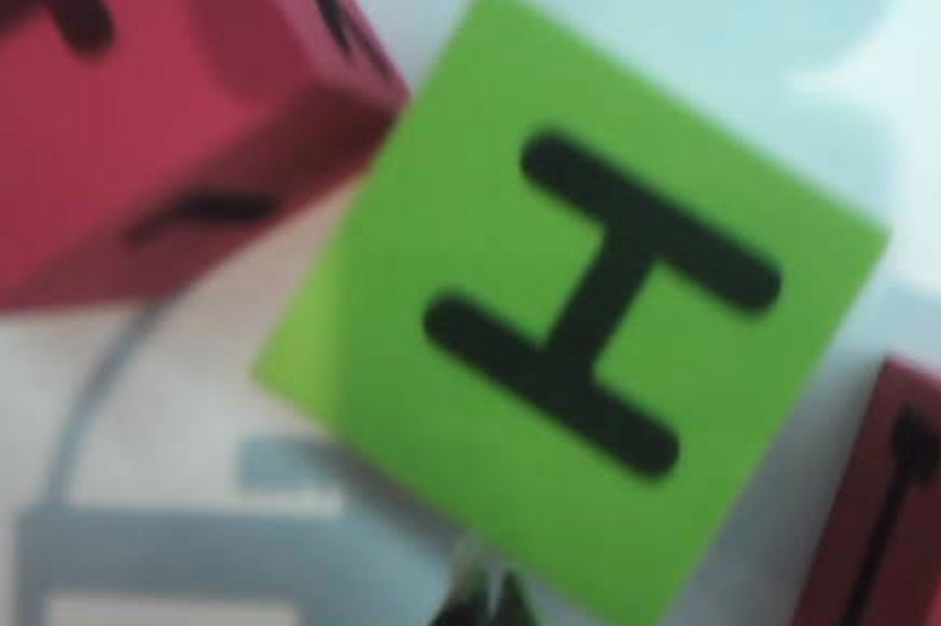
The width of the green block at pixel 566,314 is 2 inches.
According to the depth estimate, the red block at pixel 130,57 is 4 inches from the camera.
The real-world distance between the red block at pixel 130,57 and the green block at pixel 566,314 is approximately 2 inches.
